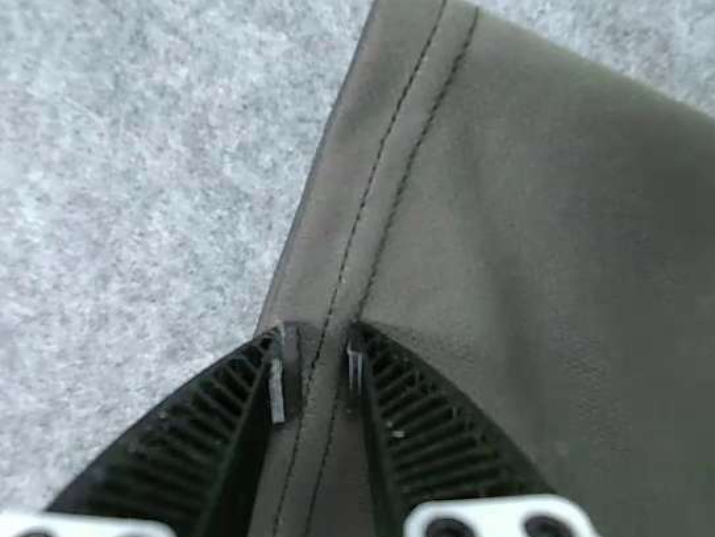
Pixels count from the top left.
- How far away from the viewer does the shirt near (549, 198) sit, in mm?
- 122 mm
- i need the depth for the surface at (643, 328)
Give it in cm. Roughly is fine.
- 13 cm
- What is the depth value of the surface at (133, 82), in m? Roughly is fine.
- 0.12 m
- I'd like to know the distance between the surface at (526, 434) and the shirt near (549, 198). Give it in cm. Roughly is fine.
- 5 cm
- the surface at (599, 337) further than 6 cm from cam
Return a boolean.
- True
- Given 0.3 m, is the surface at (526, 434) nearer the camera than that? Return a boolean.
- True
